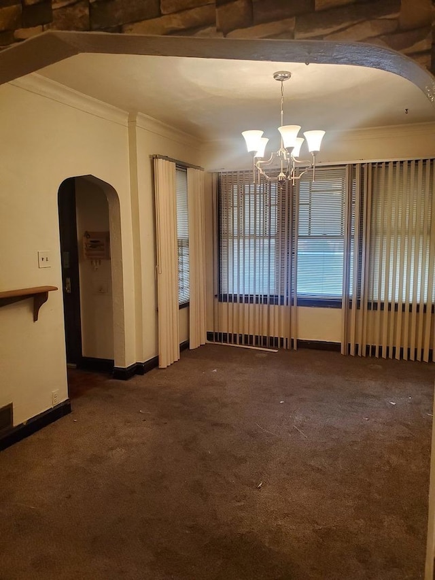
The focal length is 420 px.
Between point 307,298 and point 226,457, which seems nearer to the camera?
point 226,457

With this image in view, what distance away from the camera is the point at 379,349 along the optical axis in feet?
16.7

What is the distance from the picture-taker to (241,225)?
5445mm

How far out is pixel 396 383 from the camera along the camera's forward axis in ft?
13.8

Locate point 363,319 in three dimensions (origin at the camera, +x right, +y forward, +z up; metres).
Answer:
(1.76, 5.04, -0.36)

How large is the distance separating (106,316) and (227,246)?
1889 mm

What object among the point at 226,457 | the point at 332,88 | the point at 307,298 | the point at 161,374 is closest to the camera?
the point at 226,457

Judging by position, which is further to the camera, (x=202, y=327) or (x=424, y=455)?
(x=202, y=327)

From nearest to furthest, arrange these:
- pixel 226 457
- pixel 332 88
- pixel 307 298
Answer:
pixel 226 457
pixel 332 88
pixel 307 298

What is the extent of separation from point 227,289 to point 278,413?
2.41 meters

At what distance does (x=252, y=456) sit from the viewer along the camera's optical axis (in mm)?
2877

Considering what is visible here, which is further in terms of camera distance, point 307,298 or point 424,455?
point 307,298

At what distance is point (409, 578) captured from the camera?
1.85 metres

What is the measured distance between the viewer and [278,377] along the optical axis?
442 cm

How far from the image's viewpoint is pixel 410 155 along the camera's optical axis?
15.7 ft

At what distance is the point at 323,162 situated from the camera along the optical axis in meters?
5.09

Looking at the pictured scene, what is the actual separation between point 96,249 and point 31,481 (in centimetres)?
255

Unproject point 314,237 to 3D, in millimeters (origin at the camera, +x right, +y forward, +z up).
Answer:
(1210, 5238, 654)

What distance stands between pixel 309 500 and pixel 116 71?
3100mm

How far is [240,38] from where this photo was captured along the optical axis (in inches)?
50.7

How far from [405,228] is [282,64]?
268cm

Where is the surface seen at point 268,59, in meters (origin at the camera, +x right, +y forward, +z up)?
(0.18, 1.44, 0.79)

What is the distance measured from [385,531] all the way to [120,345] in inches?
115
